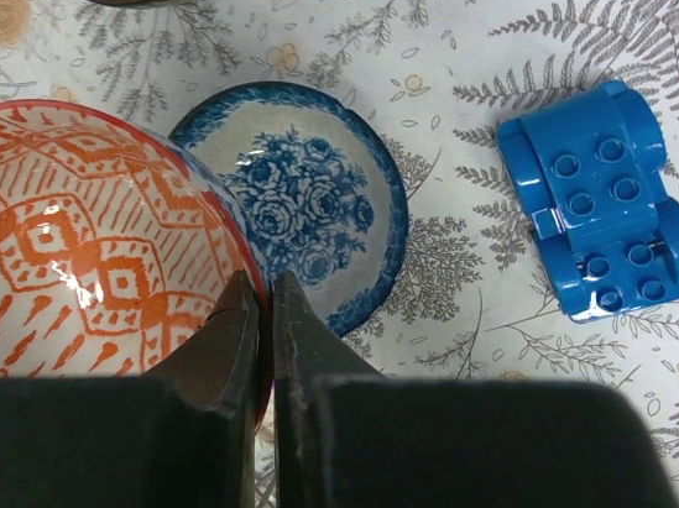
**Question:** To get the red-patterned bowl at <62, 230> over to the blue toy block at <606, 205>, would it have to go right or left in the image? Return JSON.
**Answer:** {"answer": "right"}

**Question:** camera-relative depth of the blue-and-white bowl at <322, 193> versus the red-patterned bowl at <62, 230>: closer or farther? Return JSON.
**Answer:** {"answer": "farther"}

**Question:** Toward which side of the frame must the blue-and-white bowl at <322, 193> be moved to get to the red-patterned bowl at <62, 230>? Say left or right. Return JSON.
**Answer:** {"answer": "left"}

